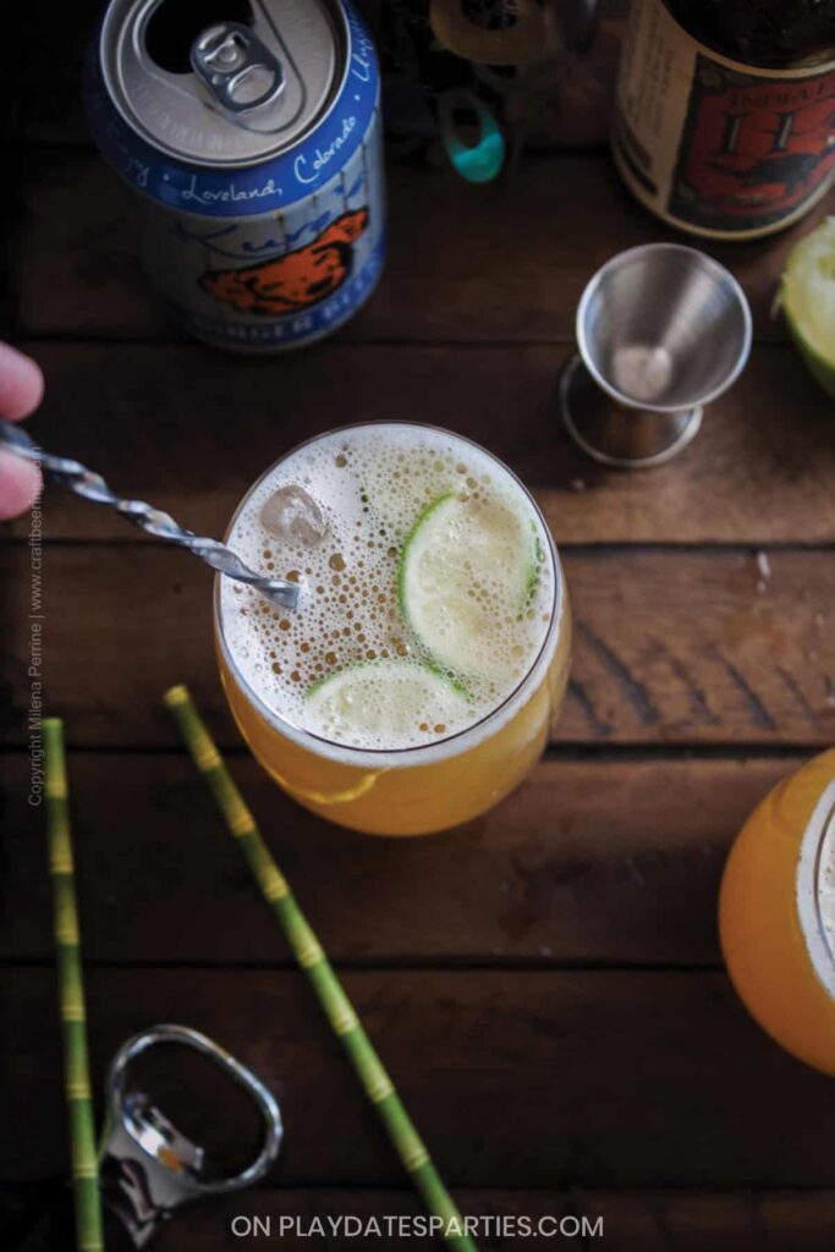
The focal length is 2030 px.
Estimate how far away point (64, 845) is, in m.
0.52
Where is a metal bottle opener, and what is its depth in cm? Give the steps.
Pixel: (161, 1148)
Opposite edges: (126, 1231), (217, 1045)
Apparent span = √((217 - 126)² + (1231 - 1045)²) = 207 px
Physical span ≈ 5.1 cm
Distance from the camera = focal length × physical span / apparent span = 2030 × 5.1 / 207 = 50.0 cm
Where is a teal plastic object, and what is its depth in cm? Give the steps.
Pixel: (485, 144)
Opposite edges: (451, 89), (488, 181)
Apparent span = √((488 - 451)² + (181 - 89)²) = 99 px
Physical span ≈ 2.7 cm
Distance from the camera = focal length × physical span / apparent span = 2030 × 2.7 / 99 = 55.4 cm
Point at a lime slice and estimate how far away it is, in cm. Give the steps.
Pixel: (467, 581)
Opposite edges: (457, 673), (477, 501)
Apparent span = √((477 - 457)² + (673 - 501)²) = 173 px
Physical span ≈ 3.9 cm
Distance from the camera = focal length × physical span / apparent span = 2030 × 3.9 / 173 = 45.8 cm
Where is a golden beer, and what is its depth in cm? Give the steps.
Pixel: (396, 630)
Opposite edges: (380, 423), (407, 833)
Apparent span = √((407 - 380)² + (833 - 423)²) = 411 px
Physical span ≈ 9.3 cm
Distance from the camera = focal length × physical span / apparent span = 2030 × 9.3 / 411 = 45.9 cm
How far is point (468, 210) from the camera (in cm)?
56.4
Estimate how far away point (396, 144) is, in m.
0.56
